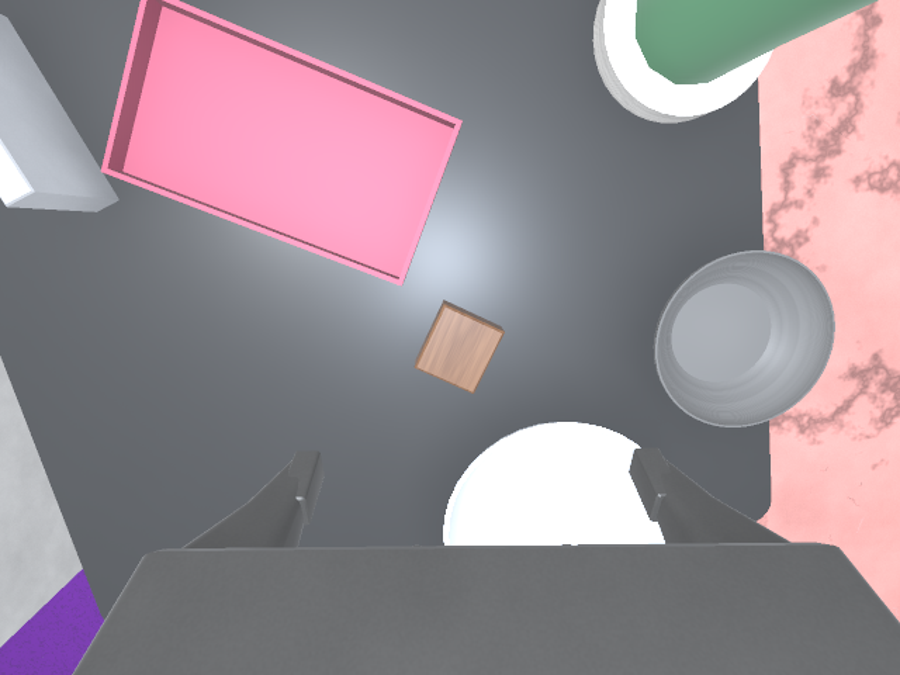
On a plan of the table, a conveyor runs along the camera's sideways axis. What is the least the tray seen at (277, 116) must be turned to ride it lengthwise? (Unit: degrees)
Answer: about 21°
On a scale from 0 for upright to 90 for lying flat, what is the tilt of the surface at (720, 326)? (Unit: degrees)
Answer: about 90°
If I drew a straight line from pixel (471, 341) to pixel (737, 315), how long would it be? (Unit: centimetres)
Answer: about 16.0 cm
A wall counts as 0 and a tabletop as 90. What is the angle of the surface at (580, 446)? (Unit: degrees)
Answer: about 53°
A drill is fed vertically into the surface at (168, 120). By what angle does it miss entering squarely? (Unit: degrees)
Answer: about 0°
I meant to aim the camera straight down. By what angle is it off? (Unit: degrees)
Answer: about 12°
